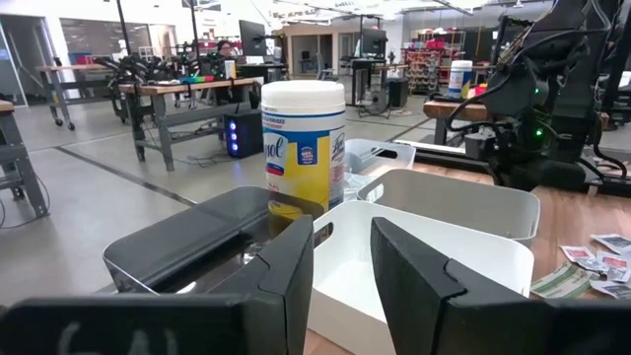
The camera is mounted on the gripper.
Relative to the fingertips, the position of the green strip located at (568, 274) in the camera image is lower.
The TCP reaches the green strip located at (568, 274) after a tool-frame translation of 11 inches to the right, 7 inches down and 9 inches forward.
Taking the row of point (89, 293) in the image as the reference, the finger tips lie above it.
